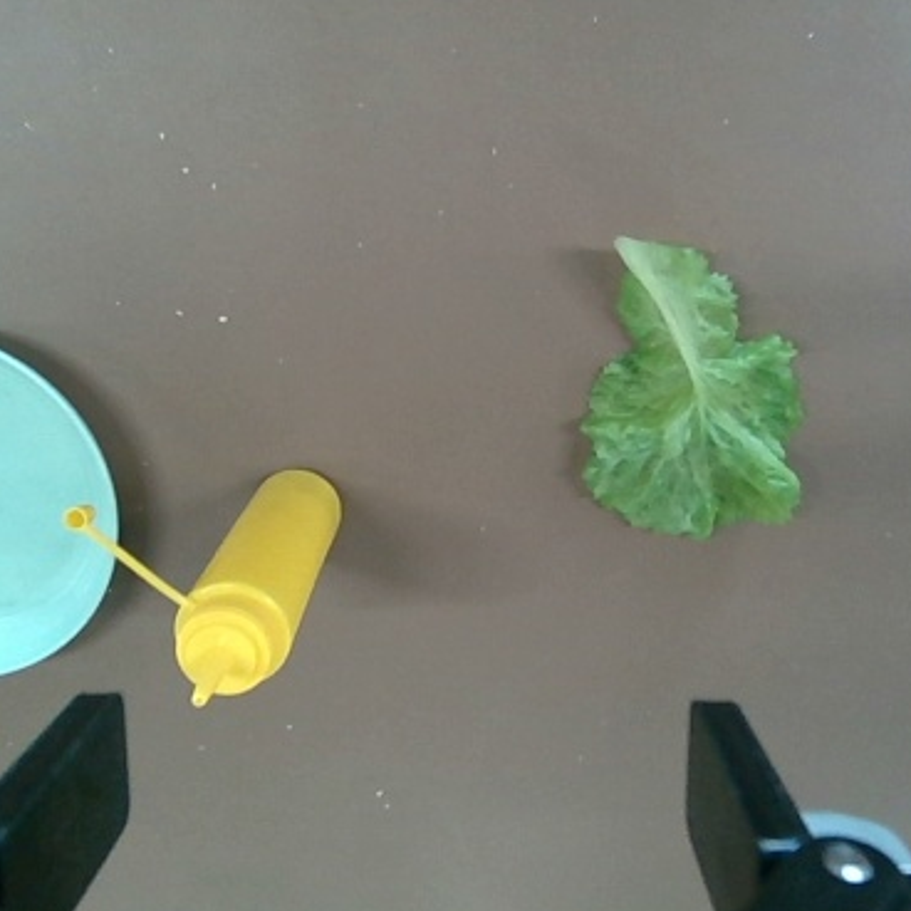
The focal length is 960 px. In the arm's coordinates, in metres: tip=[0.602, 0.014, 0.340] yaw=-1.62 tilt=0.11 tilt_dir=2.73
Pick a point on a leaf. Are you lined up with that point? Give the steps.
Leaf: at (696, 412)
Going straight down, the gripper lands at: (476, 347)
Error right in the image ≈ 0.111 m
Error up in the image ≈ -0.031 m
Image right, in the arm's axes = (cos(yaw), sin(yaw)) = (cos(-1.62), sin(-1.62)) = (-0.049, -0.999)
Image up, in the arm's axes = (-sin(yaw), cos(yaw)) = (0.999, -0.049)
Move = error right × image right + error up × image up = 0.111 × (-0.049, -0.999) + (-0.031) × (0.999, -0.049) = (-0.036, -0.109) m
New position = tip + move = (0.602, 0.014) + (-0.036, -0.109) = (0.566, -0.095) m
Distance to move = √((-0.036)² + (-0.109)²) = 0.115 m
Lined up (within 0.02 m)? 0.115 ≥ 0.02, so no
